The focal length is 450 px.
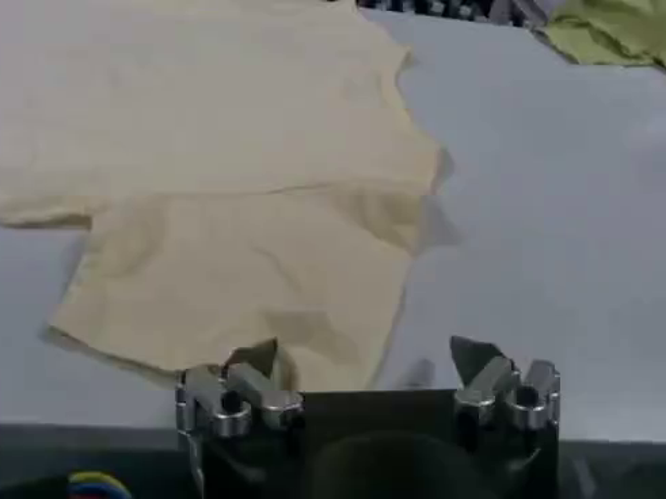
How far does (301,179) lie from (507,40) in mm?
432

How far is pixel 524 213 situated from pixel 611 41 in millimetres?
464

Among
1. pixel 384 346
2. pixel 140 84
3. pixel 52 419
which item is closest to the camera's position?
pixel 52 419

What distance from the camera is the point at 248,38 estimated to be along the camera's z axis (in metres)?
0.502

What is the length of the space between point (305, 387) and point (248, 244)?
10.4 centimetres

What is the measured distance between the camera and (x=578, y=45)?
0.605 metres

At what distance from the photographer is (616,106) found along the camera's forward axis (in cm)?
49.8

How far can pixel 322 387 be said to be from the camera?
0.224 m

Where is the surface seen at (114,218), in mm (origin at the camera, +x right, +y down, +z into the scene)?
(-139, -19, 292)

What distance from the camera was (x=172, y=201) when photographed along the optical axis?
30.9 centimetres

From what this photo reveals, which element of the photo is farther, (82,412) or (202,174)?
(202,174)

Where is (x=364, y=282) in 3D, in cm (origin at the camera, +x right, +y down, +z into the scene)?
(1.9, 2.1, 27.7)

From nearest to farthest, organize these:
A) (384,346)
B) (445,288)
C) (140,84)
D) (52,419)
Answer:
(52,419), (384,346), (445,288), (140,84)

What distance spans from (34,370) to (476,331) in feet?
0.762

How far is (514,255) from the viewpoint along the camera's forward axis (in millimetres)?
309

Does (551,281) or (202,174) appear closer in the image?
(551,281)

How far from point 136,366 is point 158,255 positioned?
0.073 m

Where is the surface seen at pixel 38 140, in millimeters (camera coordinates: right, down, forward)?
(-216, -80, 339)

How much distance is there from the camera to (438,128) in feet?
1.377

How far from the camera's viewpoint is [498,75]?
0.518 metres

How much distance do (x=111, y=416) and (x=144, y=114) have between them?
259mm

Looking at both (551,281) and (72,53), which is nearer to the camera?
(551,281)

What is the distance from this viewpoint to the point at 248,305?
0.834ft
